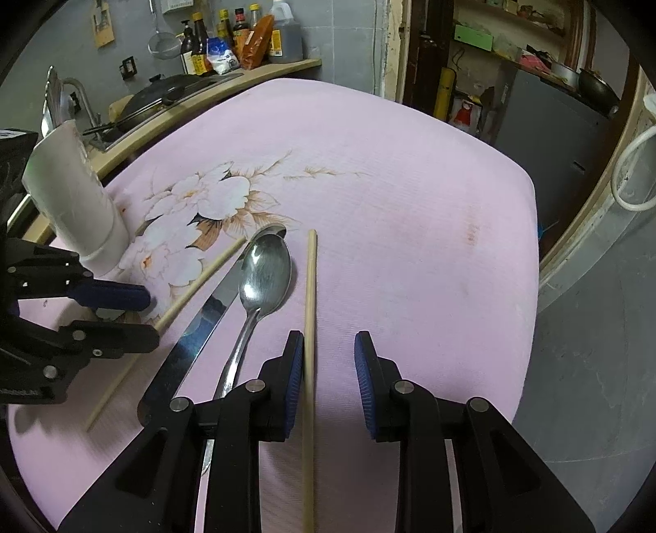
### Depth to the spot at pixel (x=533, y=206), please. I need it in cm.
19.5 cm.

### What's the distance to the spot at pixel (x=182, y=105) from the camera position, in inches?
15.6 in.

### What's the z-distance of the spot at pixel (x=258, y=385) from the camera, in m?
0.079 m.

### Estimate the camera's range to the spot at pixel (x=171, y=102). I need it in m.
0.394 m.

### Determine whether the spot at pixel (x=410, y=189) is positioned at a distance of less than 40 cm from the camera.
Yes.

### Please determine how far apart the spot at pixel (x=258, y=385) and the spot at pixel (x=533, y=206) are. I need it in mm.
294 mm.

